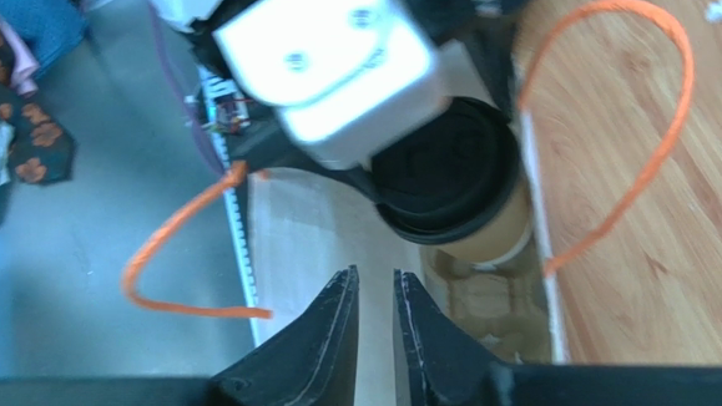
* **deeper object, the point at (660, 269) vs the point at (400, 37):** point at (660, 269)
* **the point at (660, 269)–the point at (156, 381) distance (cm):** 49
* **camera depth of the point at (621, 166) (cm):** 48
